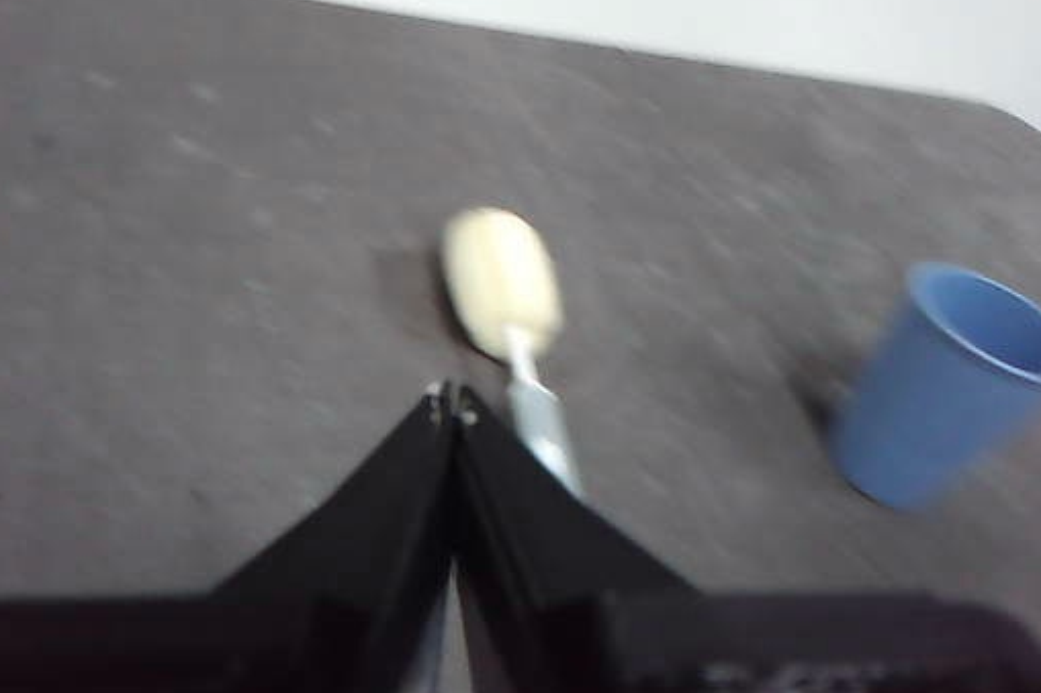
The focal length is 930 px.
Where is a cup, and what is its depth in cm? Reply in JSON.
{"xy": [970, 360], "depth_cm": 41.3}
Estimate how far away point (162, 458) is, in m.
0.369
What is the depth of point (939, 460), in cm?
44.3
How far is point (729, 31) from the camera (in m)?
0.895
